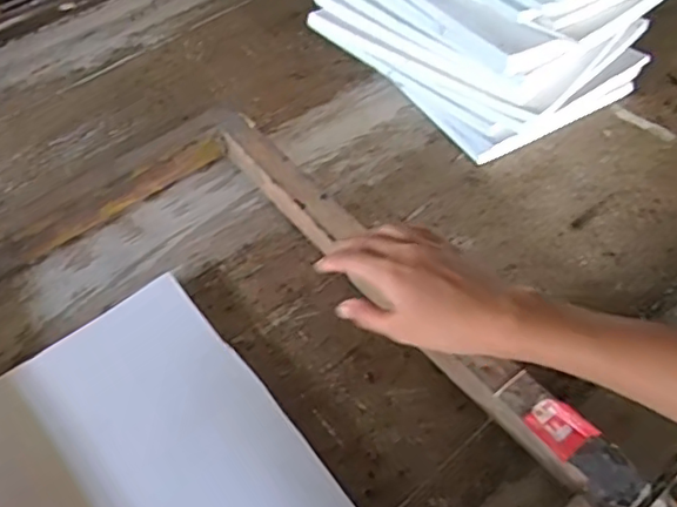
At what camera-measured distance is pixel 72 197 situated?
2.053 ft

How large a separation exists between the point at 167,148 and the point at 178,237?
90 mm

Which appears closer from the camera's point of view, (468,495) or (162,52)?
(468,495)

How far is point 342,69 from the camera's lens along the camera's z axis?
30.58 inches

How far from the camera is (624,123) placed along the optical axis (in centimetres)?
71.0

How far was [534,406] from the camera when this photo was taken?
0.476 metres

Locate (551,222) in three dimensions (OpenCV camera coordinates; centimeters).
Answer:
(20.0, -3.1, 63.7)

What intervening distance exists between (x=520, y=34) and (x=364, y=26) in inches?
7.08

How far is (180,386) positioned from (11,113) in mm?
431

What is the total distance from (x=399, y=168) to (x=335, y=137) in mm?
83

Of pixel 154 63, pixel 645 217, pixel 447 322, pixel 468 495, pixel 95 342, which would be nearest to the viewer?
pixel 447 322

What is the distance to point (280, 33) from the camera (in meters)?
0.830

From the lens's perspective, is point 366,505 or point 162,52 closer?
point 366,505

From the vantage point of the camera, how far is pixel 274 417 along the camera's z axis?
0.524 metres

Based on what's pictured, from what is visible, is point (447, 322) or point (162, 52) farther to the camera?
point (162, 52)

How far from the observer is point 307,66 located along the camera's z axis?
2.587 feet

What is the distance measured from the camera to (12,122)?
0.765 m

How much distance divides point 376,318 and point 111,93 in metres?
0.499

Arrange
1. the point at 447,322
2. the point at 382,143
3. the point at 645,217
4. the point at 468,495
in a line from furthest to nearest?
the point at 382,143 > the point at 645,217 > the point at 468,495 > the point at 447,322

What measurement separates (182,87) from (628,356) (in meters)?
0.589

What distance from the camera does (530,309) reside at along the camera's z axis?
413mm

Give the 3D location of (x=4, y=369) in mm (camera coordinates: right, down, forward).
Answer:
(-280, 95, 587)

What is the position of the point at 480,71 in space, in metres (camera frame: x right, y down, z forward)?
(0.130, -0.168, 0.608)
